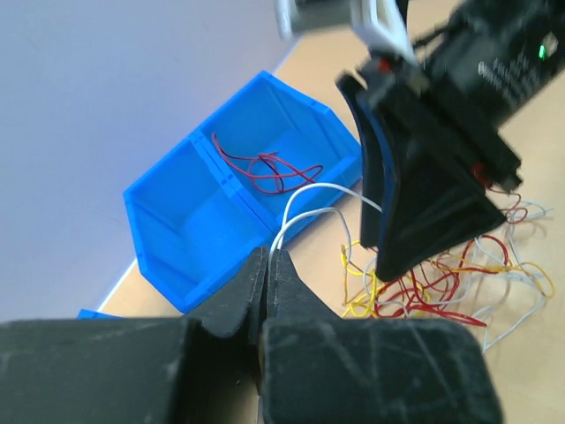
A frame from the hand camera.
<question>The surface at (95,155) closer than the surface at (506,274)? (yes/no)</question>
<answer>no</answer>
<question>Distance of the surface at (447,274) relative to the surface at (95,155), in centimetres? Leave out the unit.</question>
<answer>53.5</answer>
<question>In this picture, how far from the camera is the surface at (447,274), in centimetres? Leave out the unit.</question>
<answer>34.8</answer>
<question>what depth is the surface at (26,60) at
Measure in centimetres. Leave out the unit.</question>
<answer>46.0</answer>
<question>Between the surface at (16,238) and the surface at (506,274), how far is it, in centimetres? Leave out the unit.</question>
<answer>62.7</answer>
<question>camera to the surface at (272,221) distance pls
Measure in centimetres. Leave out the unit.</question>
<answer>42.3</answer>
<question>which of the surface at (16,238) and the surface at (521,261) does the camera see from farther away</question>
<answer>surface at (16,238)</answer>
